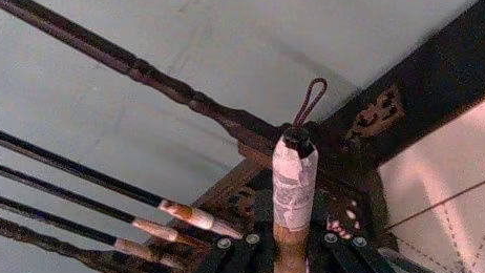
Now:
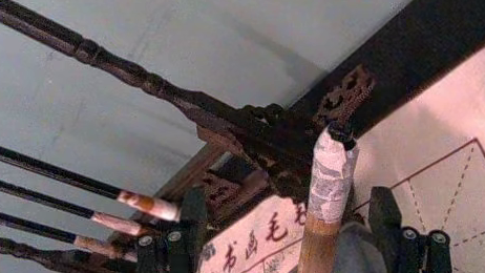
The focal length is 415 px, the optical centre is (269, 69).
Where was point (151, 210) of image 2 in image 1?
[189, 219]
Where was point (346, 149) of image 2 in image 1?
moved
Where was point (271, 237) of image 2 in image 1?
hidden
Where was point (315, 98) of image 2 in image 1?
[349, 115]
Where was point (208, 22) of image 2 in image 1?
[247, 38]
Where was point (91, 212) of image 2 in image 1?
[133, 217]
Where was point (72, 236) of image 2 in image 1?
[113, 239]
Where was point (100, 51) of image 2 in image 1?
[151, 71]
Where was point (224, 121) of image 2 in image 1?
[263, 138]
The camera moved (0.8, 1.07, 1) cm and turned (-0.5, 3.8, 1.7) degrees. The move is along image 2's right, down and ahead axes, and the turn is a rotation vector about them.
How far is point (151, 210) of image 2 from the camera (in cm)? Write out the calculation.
In image 1: (189, 219)
Lens distortion: small
Corrected for the turn = (189, 219) rotated by (0.5, -3.8, -1.7) degrees = (165, 220)
Shift in x = 165 - 151 = 14 px
Pixels from centre = 165 - 269 = -104 px
Depth = (focal length × move right - pixels from centre × move ahead) / shift = (415 × 0.8 - (-104) × 1) / 14 = (332 - (-104)) / 14 = 436 / 14 = 31.1 cm
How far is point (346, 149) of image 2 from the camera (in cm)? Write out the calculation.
In image 1: it moved, so can't triangulate
Depth ≈ 13.3 cm
